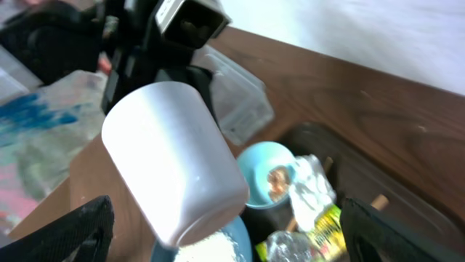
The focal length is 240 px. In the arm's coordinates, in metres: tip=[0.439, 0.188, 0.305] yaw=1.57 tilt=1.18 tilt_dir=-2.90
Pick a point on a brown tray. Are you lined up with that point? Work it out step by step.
Brown tray: at (360, 180)
Going straight down, the gripper lands: below the picture
Gap right in the picture ≈ 0.058 m
Gap up in the picture ≈ 0.139 m
Picture right, in the arm's axes = (cos(yaw), sin(yaw)) = (cos(1.57), sin(1.57)) = (0.001, 1.000)
Picture up, in the arm's axes = (-sin(yaw), cos(yaw)) = (-1.000, 0.001)
Move = gap right · picture right + gap up · picture up = 0.058 · (0.001, 1.000) + 0.139 · (-1.000, 0.001) = (-0.139, 0.058) m
Goal = tip + move = (0.439, 0.188) + (-0.139, 0.058) = (0.300, 0.246) m
Distance to move = √((-0.139)² + 0.058²) = 0.151 m
Lined up (within 0.02 m)? 0.151 ≥ 0.02, so no
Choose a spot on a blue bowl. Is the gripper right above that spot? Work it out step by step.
Blue bowl: at (267, 155)
Going straight down, the gripper lands: below the picture
Gap right in the picture ≈ -0.083 m
Gap up in the picture ≈ 0.218 m
Picture right, in the arm's axes = (cos(yaw), sin(yaw)) = (cos(1.57), sin(1.57)) = (0.001, 1.000)
Picture up, in the arm's axes = (-sin(yaw), cos(yaw)) = (-1.000, 0.001)
Move = gap right · picture right + gap up · picture up = -0.083 · (0.001, 1.000) + 0.218 · (-1.000, 0.001) = (-0.218, -0.083) m
Goal = tip + move = (0.439, 0.188) + (-0.218, -0.083) = (0.221, 0.105) m
Distance to move = √((-0.218)² + (-0.083)²) = 0.233 m
Lined up (within 0.02 m)? 0.233 ≥ 0.02, so no
